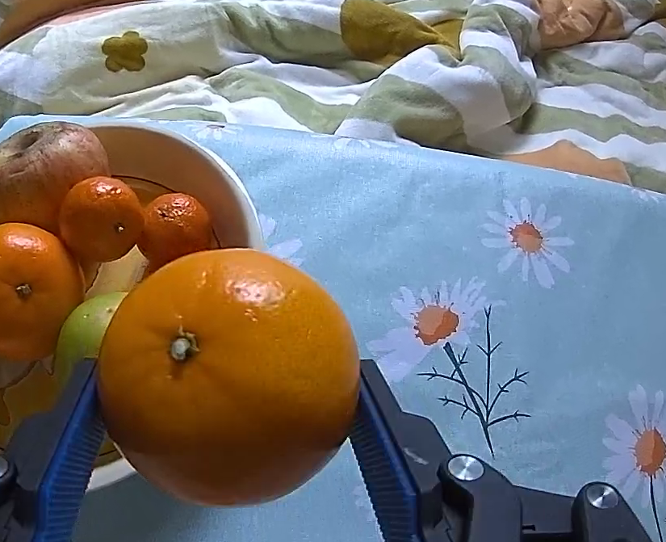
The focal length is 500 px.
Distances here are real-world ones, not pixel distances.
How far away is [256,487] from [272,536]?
0.361ft

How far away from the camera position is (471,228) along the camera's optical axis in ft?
0.851

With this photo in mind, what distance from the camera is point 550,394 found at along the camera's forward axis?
213mm

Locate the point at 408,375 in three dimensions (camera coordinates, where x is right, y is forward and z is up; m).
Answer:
(0.035, 0.218, -0.046)

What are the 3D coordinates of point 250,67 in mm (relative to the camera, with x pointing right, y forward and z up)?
(-99, 600, 264)

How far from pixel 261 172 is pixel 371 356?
12.3cm

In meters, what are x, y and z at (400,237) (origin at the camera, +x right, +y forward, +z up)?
(0.035, 0.255, 0.017)

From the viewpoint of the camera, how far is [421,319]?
23.2 cm

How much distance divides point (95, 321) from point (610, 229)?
273 mm

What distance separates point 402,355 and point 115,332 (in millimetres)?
151

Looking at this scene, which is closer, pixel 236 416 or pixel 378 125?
pixel 236 416

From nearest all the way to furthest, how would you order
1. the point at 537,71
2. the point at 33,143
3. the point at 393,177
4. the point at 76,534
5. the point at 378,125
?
the point at 76,534 < the point at 33,143 < the point at 393,177 < the point at 378,125 < the point at 537,71

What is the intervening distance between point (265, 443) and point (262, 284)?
1.19 inches

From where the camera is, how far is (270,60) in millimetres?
619

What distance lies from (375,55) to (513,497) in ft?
2.032

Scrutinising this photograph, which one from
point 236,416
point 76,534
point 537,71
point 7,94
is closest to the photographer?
point 236,416

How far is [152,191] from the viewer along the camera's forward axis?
0.837ft

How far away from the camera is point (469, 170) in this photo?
0.922 ft

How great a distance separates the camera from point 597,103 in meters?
0.604

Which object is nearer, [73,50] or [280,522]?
[280,522]

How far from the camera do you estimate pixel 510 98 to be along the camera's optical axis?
1.724ft

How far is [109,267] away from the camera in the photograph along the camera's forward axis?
0.232 m

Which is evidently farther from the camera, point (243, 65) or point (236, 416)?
point (243, 65)
